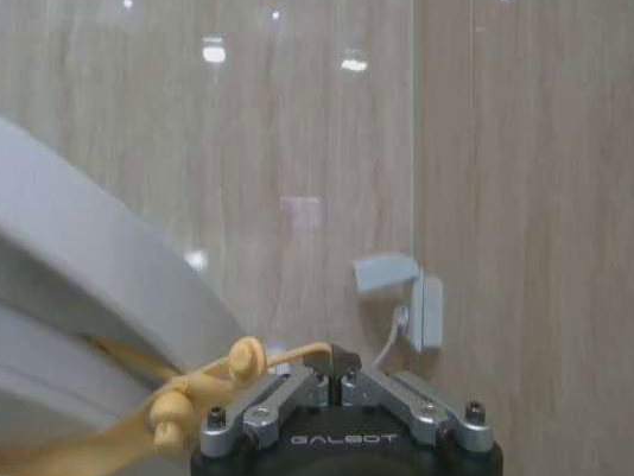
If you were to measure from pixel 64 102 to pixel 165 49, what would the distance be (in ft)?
0.595

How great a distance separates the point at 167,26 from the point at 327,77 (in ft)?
0.925

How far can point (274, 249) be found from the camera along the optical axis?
2.233 feet

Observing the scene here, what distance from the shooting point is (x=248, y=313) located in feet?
2.217

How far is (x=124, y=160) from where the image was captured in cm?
65.2

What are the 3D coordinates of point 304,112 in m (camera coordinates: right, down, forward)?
(-0.023, -0.169, 0.685)

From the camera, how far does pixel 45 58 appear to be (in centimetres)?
64.0

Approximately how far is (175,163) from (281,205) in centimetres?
19.1

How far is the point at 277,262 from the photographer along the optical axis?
2.235 ft

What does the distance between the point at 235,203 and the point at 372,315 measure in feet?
0.937

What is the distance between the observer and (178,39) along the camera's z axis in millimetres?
661

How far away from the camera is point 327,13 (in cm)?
68.9

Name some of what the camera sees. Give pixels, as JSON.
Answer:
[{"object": "strap", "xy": [190, 392]}]

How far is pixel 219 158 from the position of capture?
66.9cm

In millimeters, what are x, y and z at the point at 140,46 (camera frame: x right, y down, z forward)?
(-303, -246, 655)
